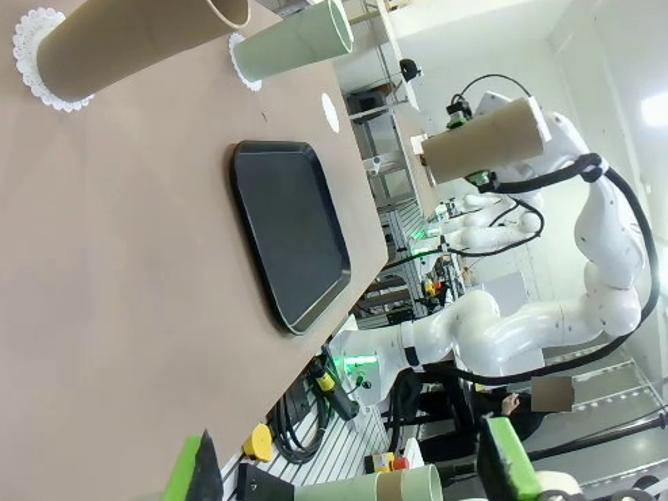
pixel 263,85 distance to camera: 801mm
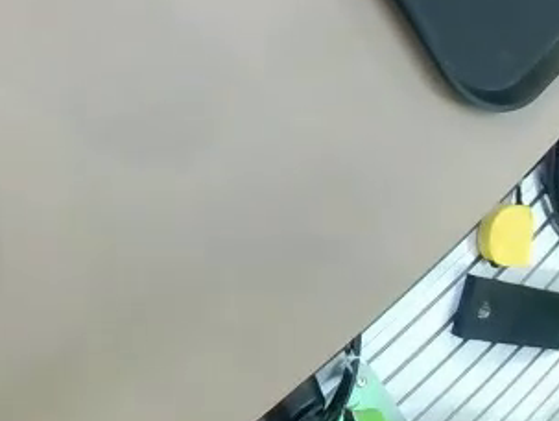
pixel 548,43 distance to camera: 440mm
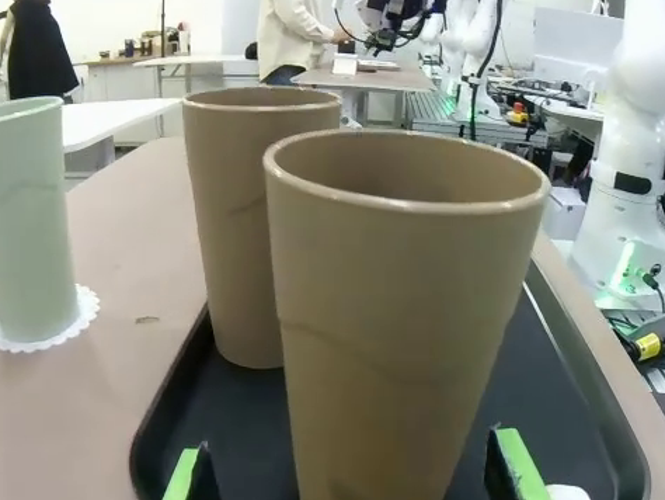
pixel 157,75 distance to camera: 3760mm
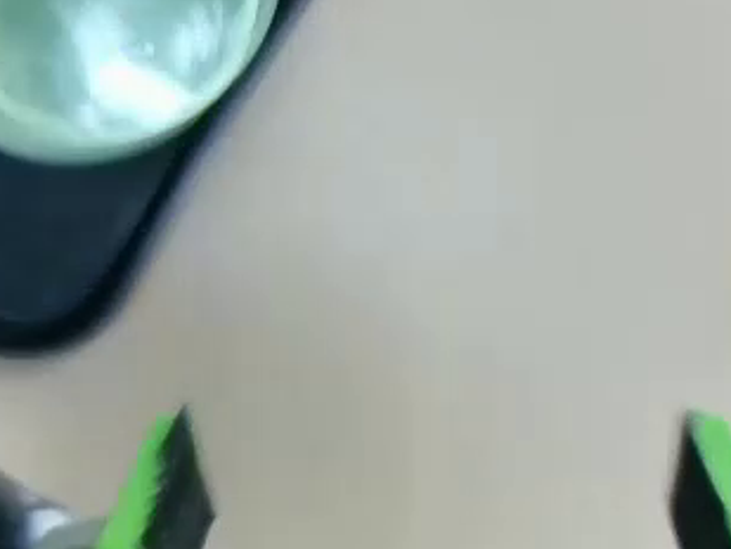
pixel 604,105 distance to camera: 382mm
